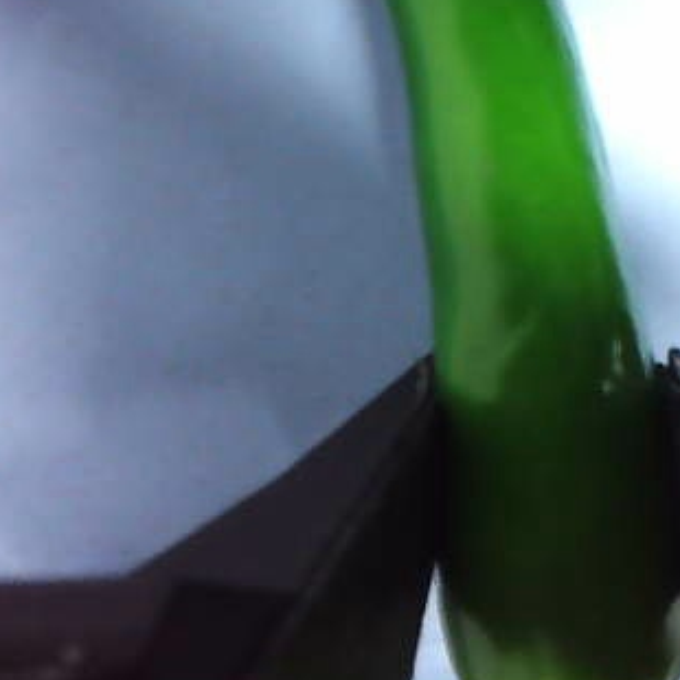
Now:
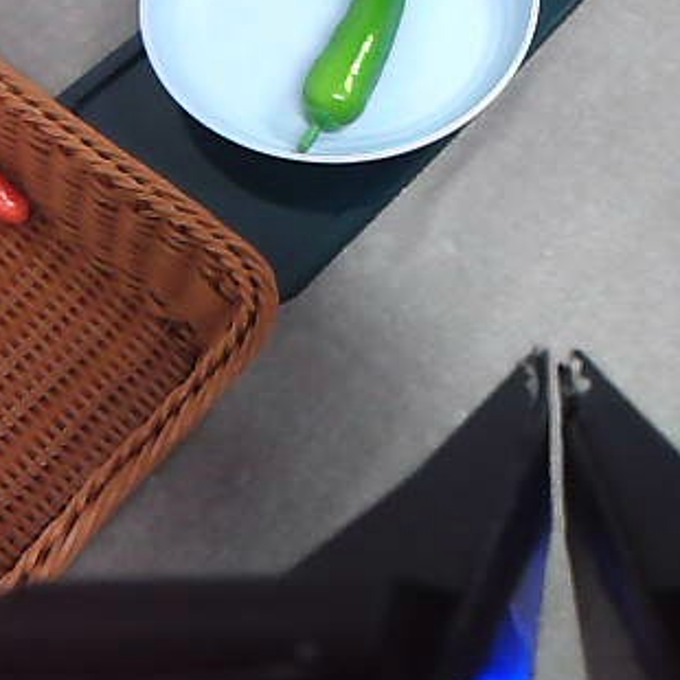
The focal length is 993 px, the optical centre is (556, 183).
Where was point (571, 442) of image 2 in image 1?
on the gripper
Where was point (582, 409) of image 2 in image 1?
on the gripper
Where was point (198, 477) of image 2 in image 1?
out of view
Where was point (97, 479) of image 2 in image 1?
out of view
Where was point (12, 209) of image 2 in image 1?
out of view
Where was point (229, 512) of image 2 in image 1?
out of view
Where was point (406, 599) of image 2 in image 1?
on the gripper
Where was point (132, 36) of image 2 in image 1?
out of view
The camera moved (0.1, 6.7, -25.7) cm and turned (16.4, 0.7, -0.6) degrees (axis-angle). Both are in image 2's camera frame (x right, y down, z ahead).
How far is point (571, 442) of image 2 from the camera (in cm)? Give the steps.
Same point in image 1: it moves with the camera, so can't triangulate
Estimated depth ≈ 10.7 cm
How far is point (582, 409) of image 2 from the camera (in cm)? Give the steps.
Same point in image 1: it moves with the camera, so can't triangulate
Estimated depth ≈ 11.2 cm
